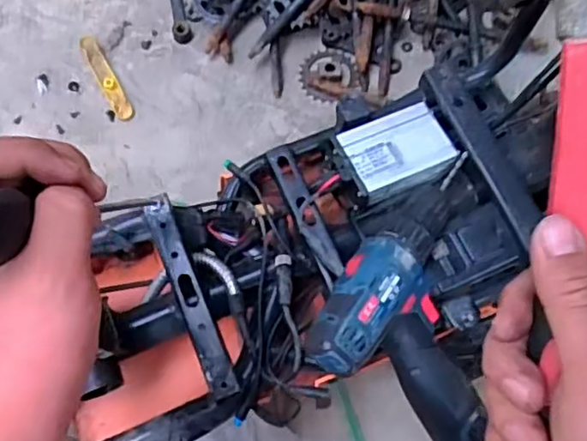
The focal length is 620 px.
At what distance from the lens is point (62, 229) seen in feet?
0.818

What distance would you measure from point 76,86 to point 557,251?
841 mm

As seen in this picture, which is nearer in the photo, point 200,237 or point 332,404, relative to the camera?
point 200,237

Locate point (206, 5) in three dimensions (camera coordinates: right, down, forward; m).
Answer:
(-0.132, -0.328, 0.943)

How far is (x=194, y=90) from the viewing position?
93.1cm

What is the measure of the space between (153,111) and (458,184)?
1.654 feet

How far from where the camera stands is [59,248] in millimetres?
247

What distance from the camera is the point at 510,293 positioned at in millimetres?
263

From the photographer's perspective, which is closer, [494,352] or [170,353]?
[494,352]

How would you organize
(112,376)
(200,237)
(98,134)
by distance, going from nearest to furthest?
(112,376)
(200,237)
(98,134)

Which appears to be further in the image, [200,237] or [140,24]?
[140,24]

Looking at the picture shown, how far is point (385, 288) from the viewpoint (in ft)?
1.584

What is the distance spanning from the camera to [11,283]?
0.245 m

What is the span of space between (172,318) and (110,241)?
0.091 meters

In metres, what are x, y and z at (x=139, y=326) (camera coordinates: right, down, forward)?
(-0.138, 0.095, 0.551)

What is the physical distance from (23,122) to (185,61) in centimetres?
25.6

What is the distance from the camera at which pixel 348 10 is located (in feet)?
3.030

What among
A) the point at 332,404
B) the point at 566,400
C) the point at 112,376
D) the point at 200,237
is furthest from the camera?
the point at 332,404

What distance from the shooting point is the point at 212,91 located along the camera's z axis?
0.932m

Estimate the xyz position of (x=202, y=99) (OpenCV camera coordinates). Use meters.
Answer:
(-0.137, -0.181, 0.927)

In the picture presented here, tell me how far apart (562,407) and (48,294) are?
0.200 metres

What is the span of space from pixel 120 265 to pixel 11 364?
395 millimetres

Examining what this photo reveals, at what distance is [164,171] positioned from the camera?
2.908 ft
